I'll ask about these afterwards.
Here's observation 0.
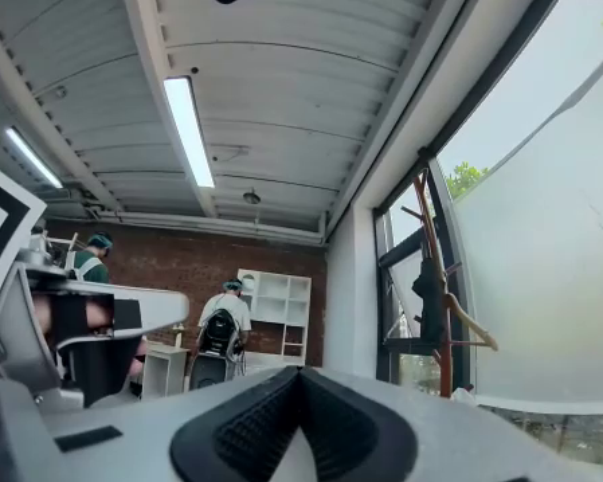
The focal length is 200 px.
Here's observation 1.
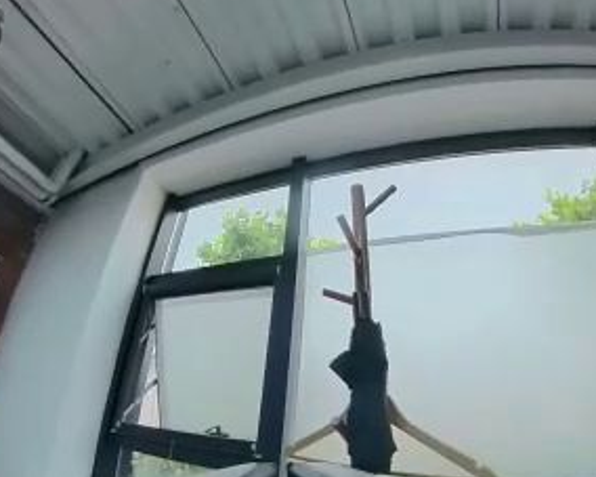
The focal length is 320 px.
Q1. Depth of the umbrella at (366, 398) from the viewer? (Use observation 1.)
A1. Around 0.45 m.

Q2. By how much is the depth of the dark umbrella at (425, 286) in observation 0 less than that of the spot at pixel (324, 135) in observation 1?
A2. 1.10 m.

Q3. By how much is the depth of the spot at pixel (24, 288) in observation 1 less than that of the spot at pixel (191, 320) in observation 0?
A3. 0.73 m.

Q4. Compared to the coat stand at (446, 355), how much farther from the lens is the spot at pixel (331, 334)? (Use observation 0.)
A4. Around 1.87 m.

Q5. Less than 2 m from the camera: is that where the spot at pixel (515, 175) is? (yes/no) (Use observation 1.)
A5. Yes.

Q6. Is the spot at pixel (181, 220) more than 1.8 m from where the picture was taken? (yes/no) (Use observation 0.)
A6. Yes.

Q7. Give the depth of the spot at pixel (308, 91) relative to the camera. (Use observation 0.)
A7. Around 1.47 m.

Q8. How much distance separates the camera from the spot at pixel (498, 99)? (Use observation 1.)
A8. Around 1.34 m.

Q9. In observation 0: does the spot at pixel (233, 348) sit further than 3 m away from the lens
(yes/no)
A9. No.

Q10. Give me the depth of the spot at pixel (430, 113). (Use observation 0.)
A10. Around 1.20 m.

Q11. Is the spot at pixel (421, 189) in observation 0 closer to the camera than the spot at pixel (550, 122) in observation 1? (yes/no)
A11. Yes.

